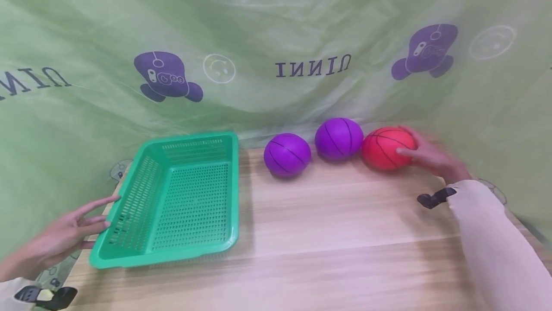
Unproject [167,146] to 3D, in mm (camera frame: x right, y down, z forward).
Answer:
(-314, -30, 574)

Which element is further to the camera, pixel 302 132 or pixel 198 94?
pixel 302 132

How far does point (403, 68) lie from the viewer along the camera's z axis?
0.519m

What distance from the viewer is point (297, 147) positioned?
0.520m

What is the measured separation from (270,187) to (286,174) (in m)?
0.067

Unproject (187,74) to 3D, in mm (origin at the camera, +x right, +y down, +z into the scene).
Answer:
(-204, -206, 460)

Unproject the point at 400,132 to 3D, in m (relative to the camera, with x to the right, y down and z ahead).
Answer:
(0.313, -0.064, 0.507)

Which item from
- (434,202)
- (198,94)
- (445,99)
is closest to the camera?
(434,202)

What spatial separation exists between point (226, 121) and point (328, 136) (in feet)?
0.970

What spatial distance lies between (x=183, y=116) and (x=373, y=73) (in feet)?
1.720

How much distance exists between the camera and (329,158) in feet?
1.936

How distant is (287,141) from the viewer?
1.730ft

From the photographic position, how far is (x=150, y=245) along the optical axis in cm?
46.0

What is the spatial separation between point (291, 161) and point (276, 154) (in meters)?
0.043

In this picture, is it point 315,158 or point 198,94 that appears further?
point 315,158

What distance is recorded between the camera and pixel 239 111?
0.557 metres

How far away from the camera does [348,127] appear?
20.71 inches

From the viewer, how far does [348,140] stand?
0.521 meters

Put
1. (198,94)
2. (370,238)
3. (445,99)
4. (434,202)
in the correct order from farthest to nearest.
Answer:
1. (445,99)
2. (198,94)
3. (370,238)
4. (434,202)

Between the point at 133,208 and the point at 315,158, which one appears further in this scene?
the point at 315,158

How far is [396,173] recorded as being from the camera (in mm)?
556

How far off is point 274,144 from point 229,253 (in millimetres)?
301

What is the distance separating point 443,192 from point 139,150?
2.339 ft
